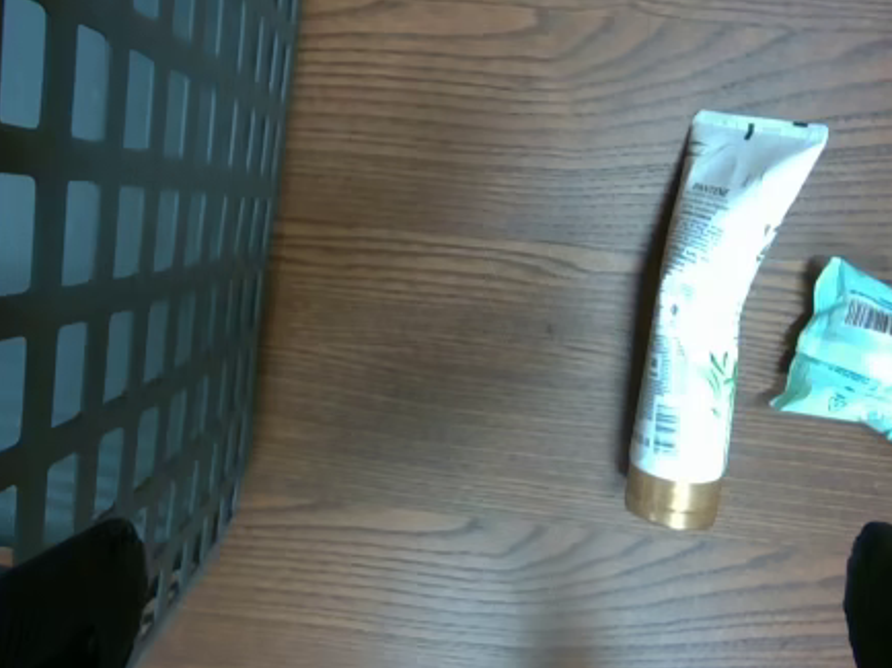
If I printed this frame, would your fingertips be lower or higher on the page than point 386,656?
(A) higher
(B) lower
(A)
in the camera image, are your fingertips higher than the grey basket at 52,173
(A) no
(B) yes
(A)
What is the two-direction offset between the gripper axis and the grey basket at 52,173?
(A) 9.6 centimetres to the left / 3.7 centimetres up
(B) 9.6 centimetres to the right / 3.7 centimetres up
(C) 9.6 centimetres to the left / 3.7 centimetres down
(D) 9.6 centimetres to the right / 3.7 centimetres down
(A)
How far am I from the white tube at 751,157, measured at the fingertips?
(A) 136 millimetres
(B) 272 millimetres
(B)
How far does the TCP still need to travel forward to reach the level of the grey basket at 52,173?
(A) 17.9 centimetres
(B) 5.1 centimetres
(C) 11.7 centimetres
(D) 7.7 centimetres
(D)
